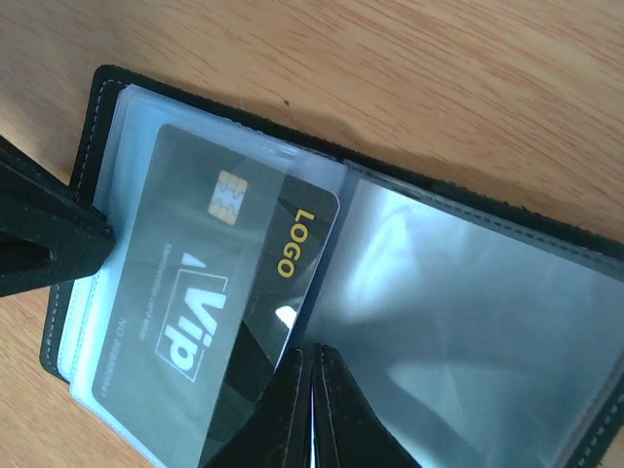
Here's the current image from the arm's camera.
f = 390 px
If you stretched a string from the spot at pixel x=606, y=101 straight to the spot at pixel x=415, y=221, how long would it be?
A. 95 mm B. 46 mm C. 196 mm
-> B
Estimate, in the real 3D scene, the distance from the spot at pixel x=548, y=226 to the spot at pixel x=71, y=411.
A. 83 mm B. 42 mm C. 162 mm
-> C
What depth does the camera see the spot at pixel x=71, y=411 at?
A. 137 mm B. 296 mm C. 641 mm D. 1389 mm
-> A
What's nearer the camera in this picture, the spot at pixel x=54, y=387 or the spot at pixel x=548, y=226?
A. the spot at pixel x=548, y=226 B. the spot at pixel x=54, y=387
-> A
How far into the scene is the spot at pixel x=175, y=168, counting from the camera?
A. 62 mm B. 99 mm
-> B
Check whether the distance from the camera to the spot at pixel x=606, y=101 exceeds 200 mm.
A. No B. Yes
-> A
